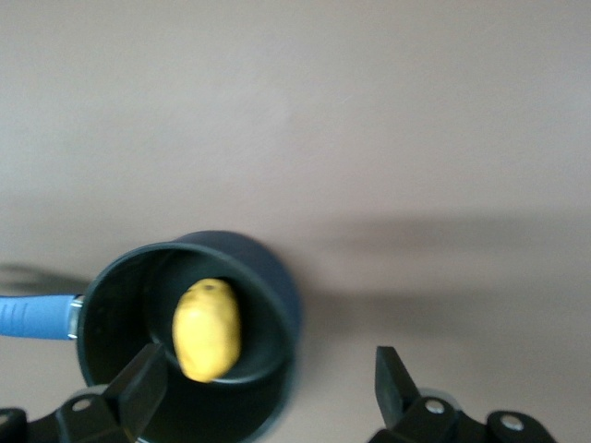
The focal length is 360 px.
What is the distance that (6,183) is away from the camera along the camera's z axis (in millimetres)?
347

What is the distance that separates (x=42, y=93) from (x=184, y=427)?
32.4cm

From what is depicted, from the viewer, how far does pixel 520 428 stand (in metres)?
0.092

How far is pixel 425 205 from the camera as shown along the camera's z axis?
30.0cm

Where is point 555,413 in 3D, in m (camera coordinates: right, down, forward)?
(0.226, 0.168, 0.311)

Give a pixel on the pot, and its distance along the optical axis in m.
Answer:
(120, 305), 0.300 m

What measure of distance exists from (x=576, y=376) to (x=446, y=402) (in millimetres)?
290

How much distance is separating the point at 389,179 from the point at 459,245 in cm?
8.2

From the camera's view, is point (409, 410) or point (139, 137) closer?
point (409, 410)

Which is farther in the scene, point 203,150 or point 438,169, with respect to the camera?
point 203,150

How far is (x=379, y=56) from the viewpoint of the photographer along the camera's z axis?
0.287 m

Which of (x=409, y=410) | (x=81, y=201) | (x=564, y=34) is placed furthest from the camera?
(x=81, y=201)

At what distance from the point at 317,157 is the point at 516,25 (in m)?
0.182

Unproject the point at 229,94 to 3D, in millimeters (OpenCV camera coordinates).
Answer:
(-59, -111, 307)

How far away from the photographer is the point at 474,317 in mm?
309

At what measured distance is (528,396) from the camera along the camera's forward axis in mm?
312

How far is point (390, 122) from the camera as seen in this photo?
294 mm

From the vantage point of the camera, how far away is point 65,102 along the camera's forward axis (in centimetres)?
32.7
